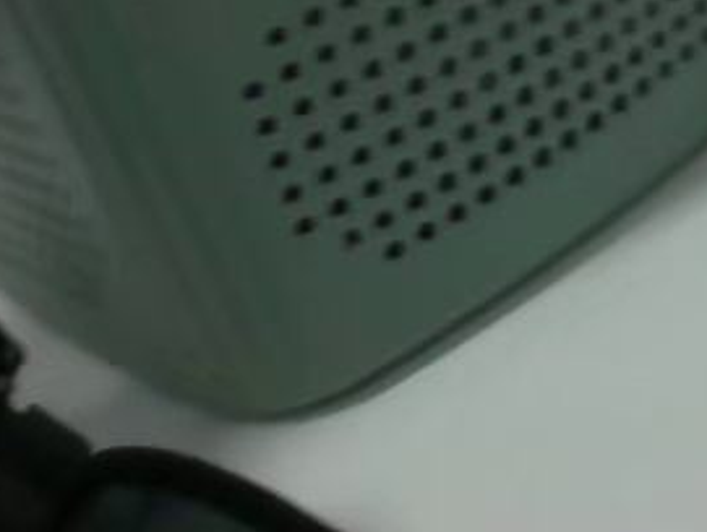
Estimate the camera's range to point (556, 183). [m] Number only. 0.597
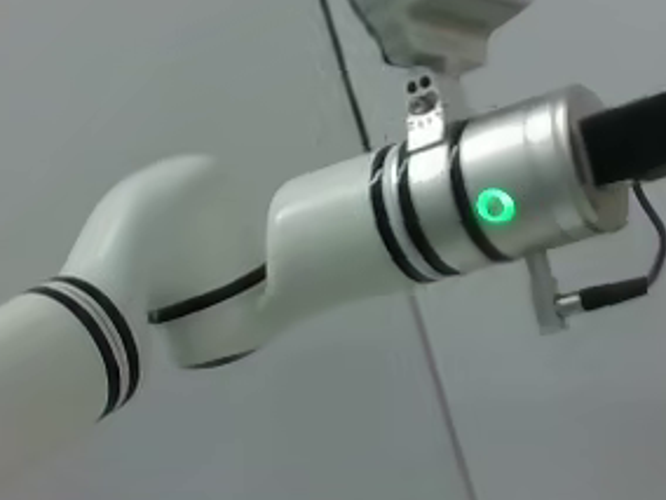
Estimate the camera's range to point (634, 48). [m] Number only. 0.740
